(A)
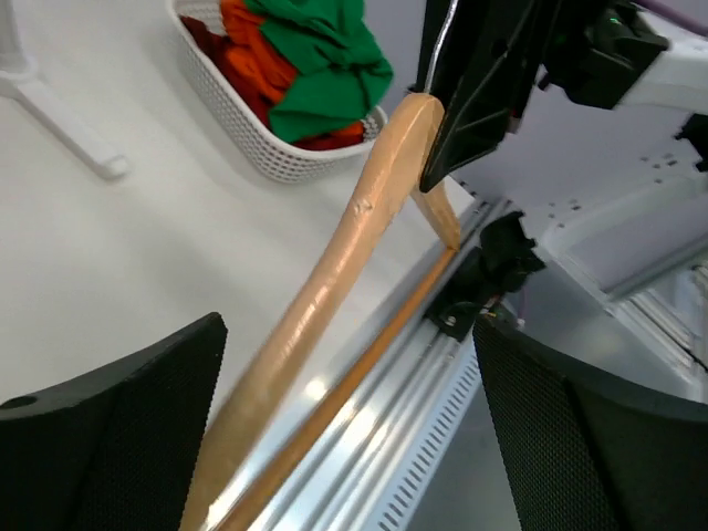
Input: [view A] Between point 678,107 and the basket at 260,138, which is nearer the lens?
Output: Point 678,107
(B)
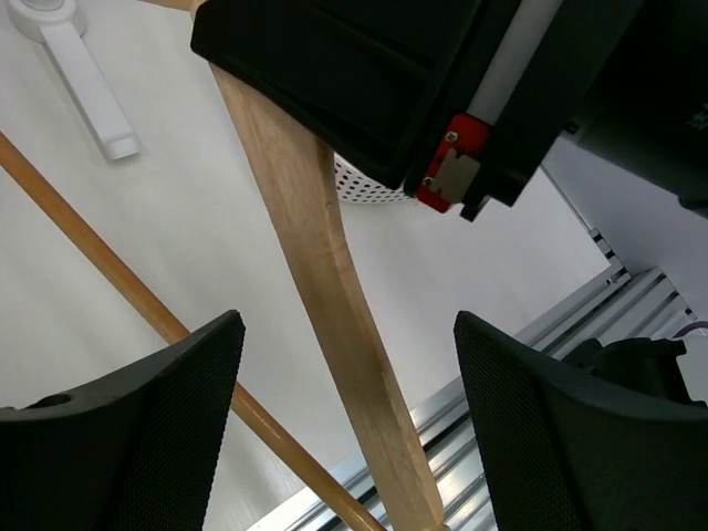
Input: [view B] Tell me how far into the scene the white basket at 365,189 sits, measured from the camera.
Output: 43.0 cm
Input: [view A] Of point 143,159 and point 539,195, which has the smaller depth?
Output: Point 143,159
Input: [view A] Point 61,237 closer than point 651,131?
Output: Yes
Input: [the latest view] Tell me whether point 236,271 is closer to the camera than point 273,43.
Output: No
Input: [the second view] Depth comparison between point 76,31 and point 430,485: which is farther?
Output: Point 76,31
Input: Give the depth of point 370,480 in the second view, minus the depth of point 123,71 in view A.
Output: -24.1 cm
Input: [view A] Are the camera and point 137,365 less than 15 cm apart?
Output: Yes
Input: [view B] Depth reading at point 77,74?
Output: 39.8 cm
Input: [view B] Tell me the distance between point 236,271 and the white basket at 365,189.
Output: 14.9 cm
